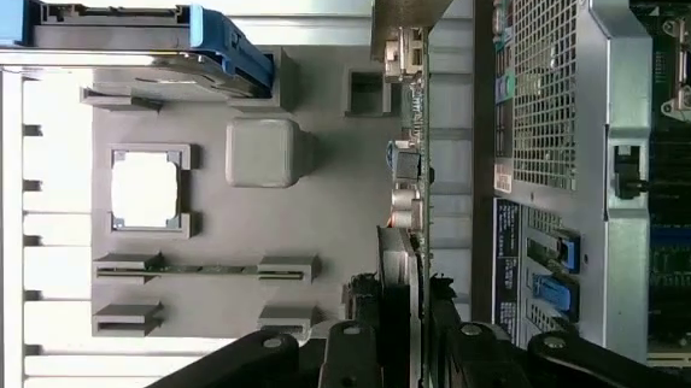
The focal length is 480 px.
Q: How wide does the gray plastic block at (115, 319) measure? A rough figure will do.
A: 0.02 m
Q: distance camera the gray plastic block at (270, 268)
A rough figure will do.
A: 0.31 m
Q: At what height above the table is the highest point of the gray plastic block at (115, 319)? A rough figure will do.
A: 0.03 m
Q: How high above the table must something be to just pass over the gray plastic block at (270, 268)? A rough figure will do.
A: 0.03 m
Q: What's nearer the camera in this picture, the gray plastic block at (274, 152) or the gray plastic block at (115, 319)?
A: The gray plastic block at (274, 152)
